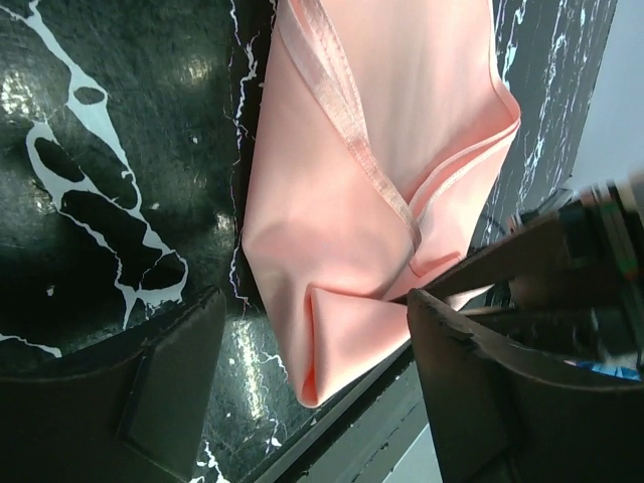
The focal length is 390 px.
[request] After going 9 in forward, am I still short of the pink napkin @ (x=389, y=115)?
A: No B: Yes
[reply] A: No
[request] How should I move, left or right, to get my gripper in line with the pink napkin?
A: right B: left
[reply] A: right
